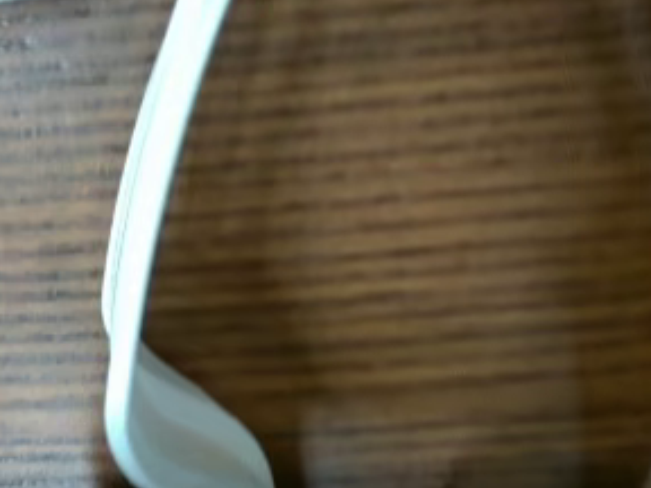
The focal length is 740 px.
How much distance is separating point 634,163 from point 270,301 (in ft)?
0.144

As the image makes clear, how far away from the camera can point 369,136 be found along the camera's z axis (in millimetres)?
83

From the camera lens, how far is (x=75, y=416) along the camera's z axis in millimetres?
95

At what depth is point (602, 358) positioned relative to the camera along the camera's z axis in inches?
3.57

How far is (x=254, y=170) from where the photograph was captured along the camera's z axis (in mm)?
84

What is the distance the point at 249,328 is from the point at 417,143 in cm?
3.0

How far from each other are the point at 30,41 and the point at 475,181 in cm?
5.2

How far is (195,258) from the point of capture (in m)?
0.088

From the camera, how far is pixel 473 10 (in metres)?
0.078

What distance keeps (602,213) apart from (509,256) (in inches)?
0.44

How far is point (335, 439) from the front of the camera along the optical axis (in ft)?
0.313

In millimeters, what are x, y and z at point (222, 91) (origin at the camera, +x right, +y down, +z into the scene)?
(-11, -17, 81)

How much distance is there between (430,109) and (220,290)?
0.032 m

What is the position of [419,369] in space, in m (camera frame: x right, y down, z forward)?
(0.012, 0.016, 0.092)

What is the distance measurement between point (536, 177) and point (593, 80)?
0.45 inches

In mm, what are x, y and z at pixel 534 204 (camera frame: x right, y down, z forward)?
(23, -4, 85)

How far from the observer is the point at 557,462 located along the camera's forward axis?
0.096 meters

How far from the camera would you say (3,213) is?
0.086 metres
